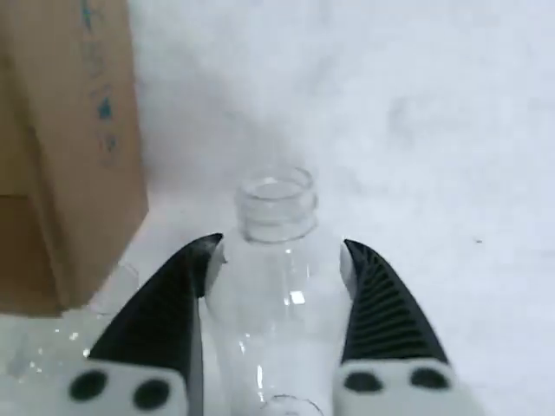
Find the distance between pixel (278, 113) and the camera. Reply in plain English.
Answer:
The range from the camera to pixel (278, 113) is 4.8 inches.
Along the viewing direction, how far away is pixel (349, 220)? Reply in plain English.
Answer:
The estimated depth of pixel (349, 220) from the camera is 5.5 inches.
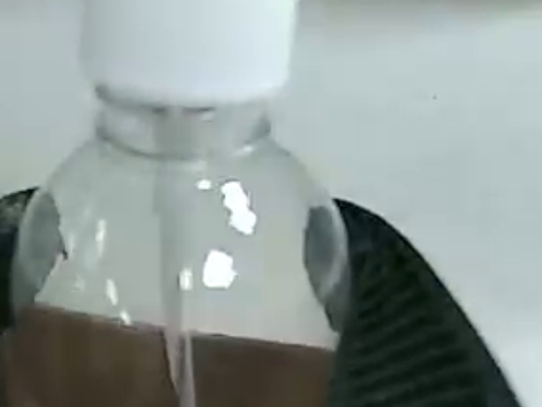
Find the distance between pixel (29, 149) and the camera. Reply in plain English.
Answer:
The range from the camera to pixel (29, 149) is 10.8 inches.
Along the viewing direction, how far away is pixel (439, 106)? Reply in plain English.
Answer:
The estimated depth of pixel (439, 106) from the camera is 11.8 inches.
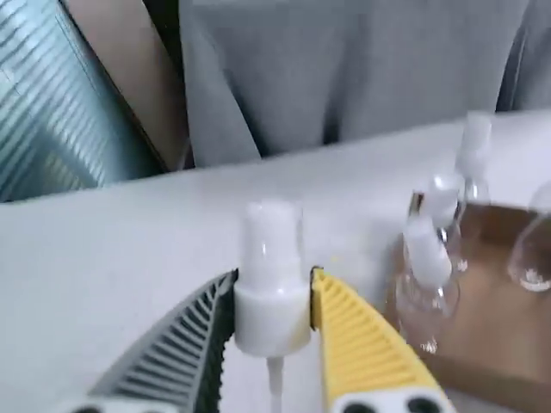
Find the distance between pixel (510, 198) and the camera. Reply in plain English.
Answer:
The range from the camera to pixel (510, 198) is 16.7 inches.
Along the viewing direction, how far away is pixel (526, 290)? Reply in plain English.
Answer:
The estimated depth of pixel (526, 290) from the camera is 13.6 inches.
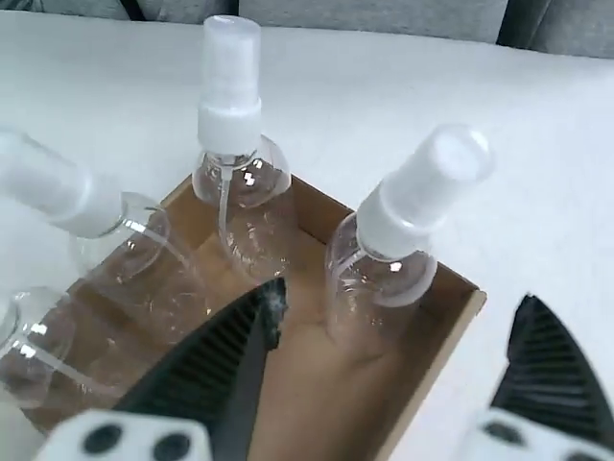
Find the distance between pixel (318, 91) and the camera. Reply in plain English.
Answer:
The range from the camera to pixel (318, 91) is 12.6 inches.
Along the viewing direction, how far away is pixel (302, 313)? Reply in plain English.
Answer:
The estimated depth of pixel (302, 313) from the camera is 9.4 inches.
